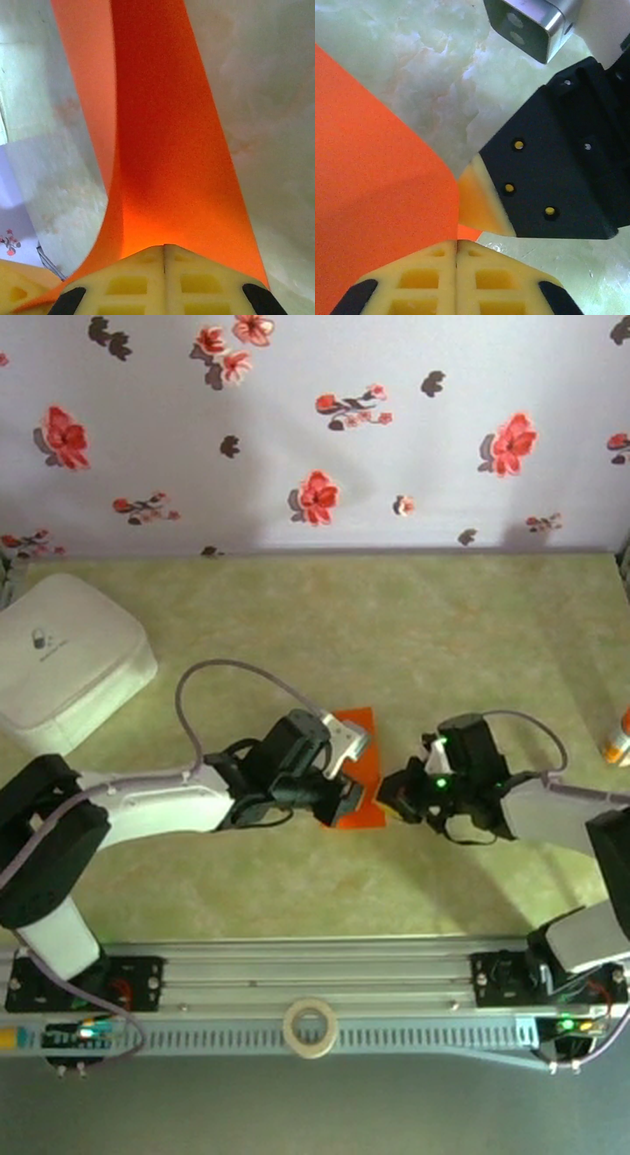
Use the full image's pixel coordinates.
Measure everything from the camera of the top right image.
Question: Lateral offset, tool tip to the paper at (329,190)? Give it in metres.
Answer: Left by 0.068 metres.

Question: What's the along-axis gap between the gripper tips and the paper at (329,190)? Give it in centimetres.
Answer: 4.1 centimetres.

